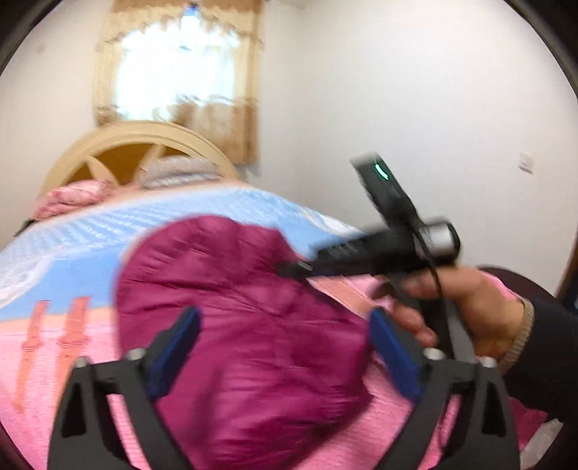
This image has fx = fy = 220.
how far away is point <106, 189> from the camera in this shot approximately 43.4 in
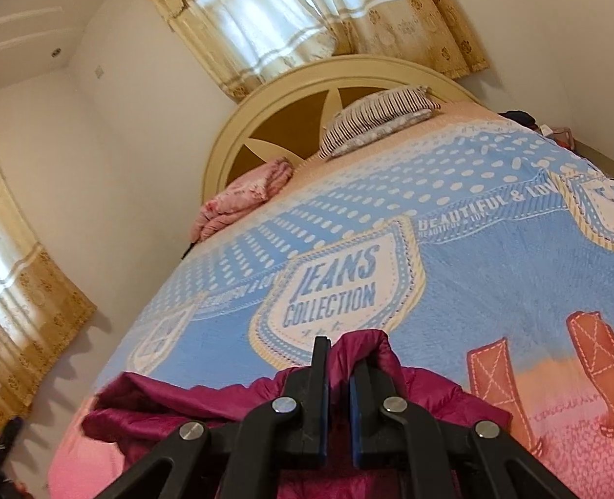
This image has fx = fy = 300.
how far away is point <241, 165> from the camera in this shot approximately 74.1 in
